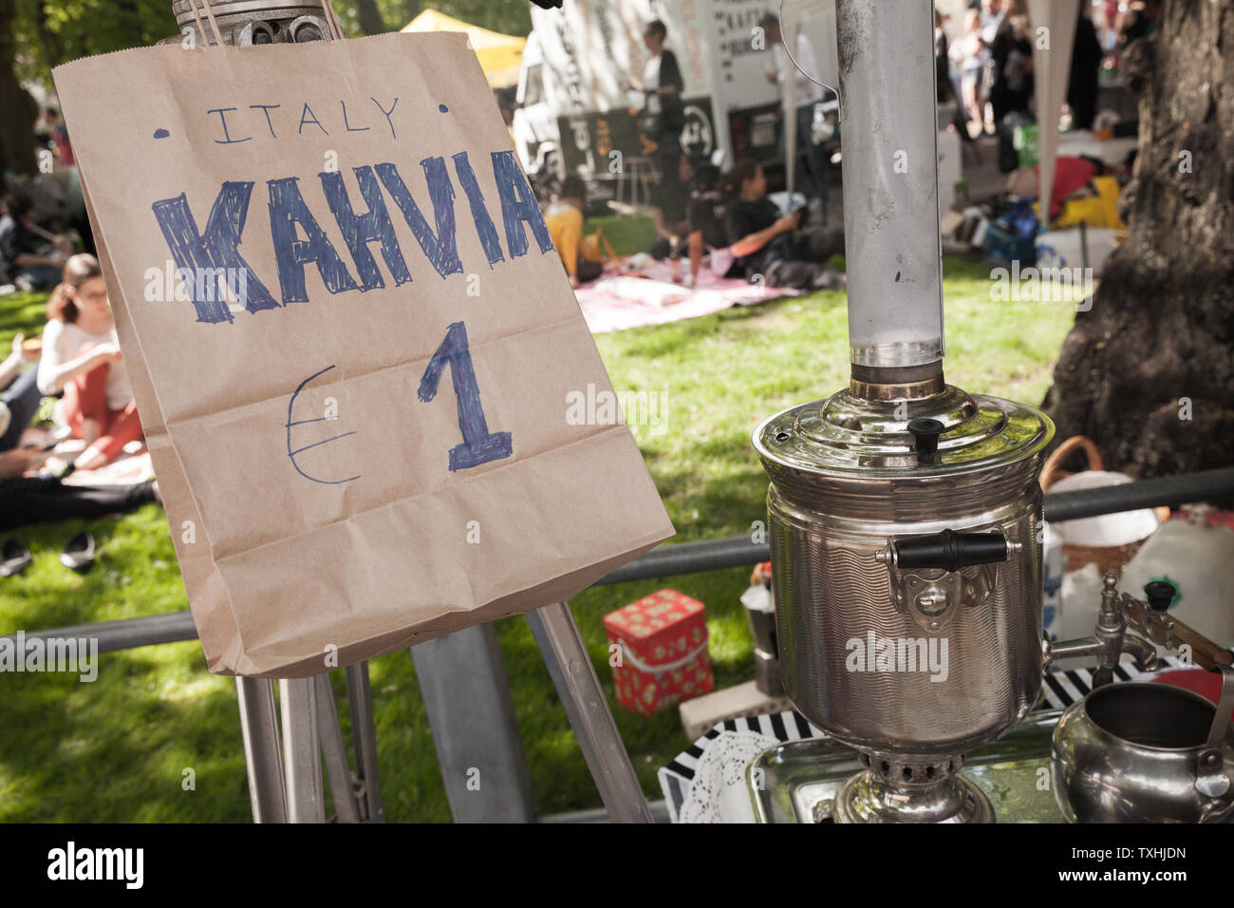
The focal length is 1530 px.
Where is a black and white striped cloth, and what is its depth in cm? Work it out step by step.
Position in the image: (798, 727)
Edge pixels: (662, 767), (1180, 664)
Size in the image = sqrt((1180 - 662)^2 + (767 - 664)^2) = 528 px
True size ≈ 56.5 cm
Distance = focal length * true size / size in the image = 1530 * 56.5 / 528 = 163.7 cm
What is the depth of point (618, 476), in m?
1.290
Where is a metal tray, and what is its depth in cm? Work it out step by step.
Position in the image: (834, 761)
Edge pixels: (748, 784), (1049, 768)
Size in the image = sqrt((1049 - 748)^2 + (784 - 768)^2) = 301 px
True size ≈ 29.5 cm
Distance = focal length * true size / size in the image = 1530 * 29.5 / 301 = 150.0 cm
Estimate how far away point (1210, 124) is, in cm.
260.8
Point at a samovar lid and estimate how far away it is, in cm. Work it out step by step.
Position in the image: (902, 435)
Edge pixels: (754, 443), (1053, 430)
Size in the image = sqrt((1053 - 754)^2 + (443 - 430)^2) = 299 px
True size ≈ 25.5 cm
Distance = focal length * true size / size in the image = 1530 * 25.5 / 299 = 130.5 cm
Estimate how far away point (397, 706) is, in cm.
267.5
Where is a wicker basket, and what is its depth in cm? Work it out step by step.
Position in the image: (1085, 551)
Edge pixels: (1062, 443), (1115, 574)
Size in the image = sqrt((1115 - 1062)^2 + (574 - 443)^2) = 141 px
True size ≈ 21.8 cm
Distance = focal length * true size / size in the image = 1530 * 21.8 / 141 = 236.6 cm
